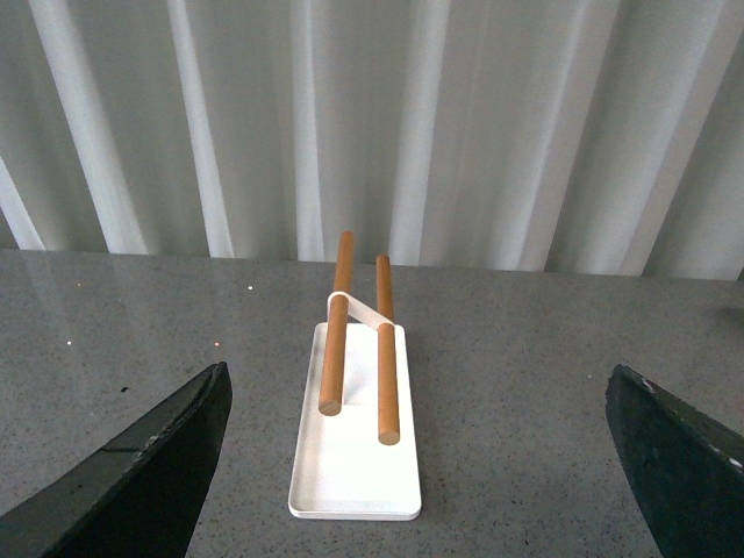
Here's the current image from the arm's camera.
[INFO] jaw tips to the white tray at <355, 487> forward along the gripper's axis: 17.0 centimetres
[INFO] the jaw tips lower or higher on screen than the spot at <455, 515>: higher
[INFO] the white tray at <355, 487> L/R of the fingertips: left
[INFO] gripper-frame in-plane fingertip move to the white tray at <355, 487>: 2.3 centimetres to the left, then 26.6 centimetres down
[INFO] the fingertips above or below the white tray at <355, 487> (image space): above
